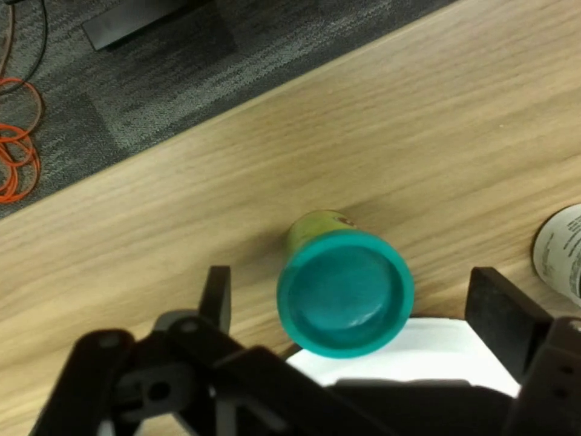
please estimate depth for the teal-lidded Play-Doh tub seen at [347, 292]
~16.9 centimetres

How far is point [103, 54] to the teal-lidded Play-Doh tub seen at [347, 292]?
~121.1 centimetres

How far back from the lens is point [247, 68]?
~120.4 centimetres

